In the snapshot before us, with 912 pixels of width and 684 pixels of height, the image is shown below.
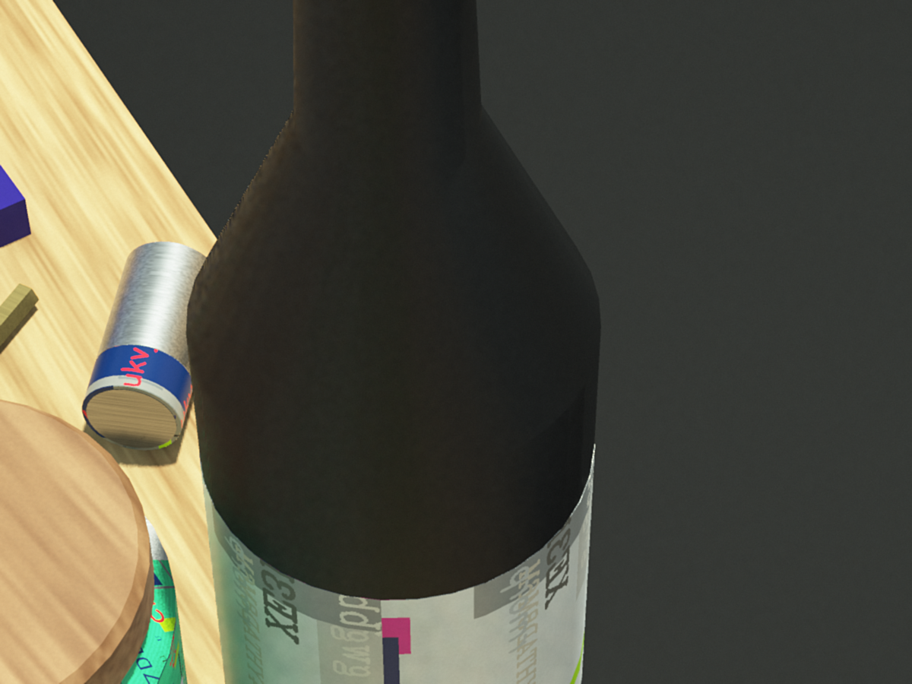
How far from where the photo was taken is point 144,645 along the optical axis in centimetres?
54.5

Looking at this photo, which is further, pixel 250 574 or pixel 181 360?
pixel 181 360

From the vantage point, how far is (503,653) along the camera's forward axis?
0.556 metres

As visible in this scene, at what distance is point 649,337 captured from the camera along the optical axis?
156.2 cm

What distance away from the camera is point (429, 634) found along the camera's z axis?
0.542m

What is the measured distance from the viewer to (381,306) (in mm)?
490

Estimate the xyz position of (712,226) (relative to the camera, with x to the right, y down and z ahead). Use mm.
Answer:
(143, -64, 1615)

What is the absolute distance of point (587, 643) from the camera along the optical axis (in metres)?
1.434

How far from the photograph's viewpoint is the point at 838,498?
1492 mm

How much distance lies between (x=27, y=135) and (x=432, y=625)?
1.057 feet

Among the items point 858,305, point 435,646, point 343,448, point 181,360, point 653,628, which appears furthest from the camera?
point 858,305

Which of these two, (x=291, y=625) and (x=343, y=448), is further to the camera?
(x=291, y=625)

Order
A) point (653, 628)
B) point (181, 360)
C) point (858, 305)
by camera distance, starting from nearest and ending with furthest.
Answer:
point (181, 360)
point (653, 628)
point (858, 305)

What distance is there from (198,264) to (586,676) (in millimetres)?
703

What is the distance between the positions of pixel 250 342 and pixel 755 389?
41.44 inches

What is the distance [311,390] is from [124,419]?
0.799ft

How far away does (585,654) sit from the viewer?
143.0cm

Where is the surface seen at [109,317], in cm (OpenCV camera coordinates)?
(-9.0, -0.6, 75.1)

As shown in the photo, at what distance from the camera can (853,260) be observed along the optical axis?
1598 mm

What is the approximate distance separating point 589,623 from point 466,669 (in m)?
0.894

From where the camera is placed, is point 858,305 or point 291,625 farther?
point 858,305

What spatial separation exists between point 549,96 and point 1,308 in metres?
0.940

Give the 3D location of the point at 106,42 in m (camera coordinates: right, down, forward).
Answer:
(-0.207, -0.177, 1.711)
